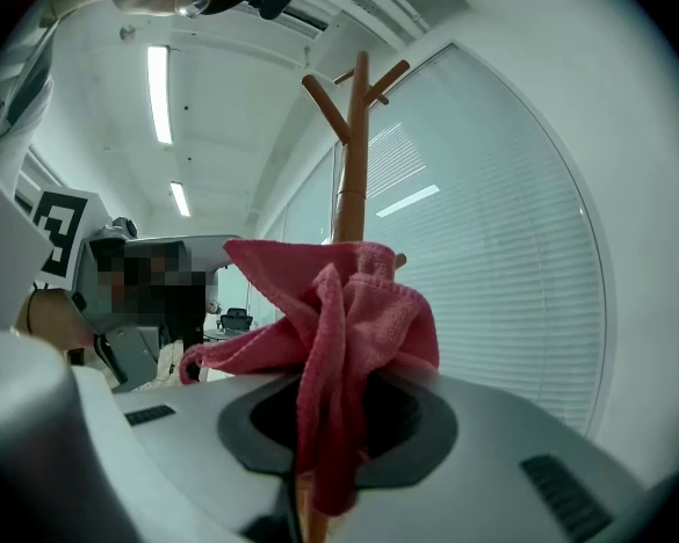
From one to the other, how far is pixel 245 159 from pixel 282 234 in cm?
147.8

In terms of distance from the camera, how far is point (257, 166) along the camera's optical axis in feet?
7.554

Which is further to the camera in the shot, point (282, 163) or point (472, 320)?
point (282, 163)

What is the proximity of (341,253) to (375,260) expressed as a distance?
22 millimetres

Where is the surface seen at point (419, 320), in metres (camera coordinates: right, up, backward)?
(0.047, -0.029, -0.096)

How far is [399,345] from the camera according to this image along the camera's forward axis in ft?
0.292

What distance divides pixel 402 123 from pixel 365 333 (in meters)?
0.951

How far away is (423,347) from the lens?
0.096 m

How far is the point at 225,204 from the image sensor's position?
122.76 inches

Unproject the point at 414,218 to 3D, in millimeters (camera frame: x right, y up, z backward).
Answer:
(267, 188, -581)

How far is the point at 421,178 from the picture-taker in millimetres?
567

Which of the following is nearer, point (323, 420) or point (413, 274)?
point (323, 420)

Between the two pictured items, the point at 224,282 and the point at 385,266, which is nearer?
the point at 385,266

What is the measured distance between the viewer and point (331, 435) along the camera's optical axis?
0.075 meters

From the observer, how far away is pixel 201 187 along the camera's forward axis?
2530 mm

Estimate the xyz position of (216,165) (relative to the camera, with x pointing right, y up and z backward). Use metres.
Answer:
(-1.905, 1.655, -2.159)

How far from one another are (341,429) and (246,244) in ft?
0.398

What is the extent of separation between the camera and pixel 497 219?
0.363 m

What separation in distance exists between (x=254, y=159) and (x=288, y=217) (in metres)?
1.330

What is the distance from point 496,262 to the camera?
1.192ft

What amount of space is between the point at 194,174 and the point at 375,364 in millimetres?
3646

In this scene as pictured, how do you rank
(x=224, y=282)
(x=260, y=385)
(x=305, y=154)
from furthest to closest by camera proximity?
(x=224, y=282) > (x=305, y=154) > (x=260, y=385)

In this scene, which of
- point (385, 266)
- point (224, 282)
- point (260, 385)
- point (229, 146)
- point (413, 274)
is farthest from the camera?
point (224, 282)
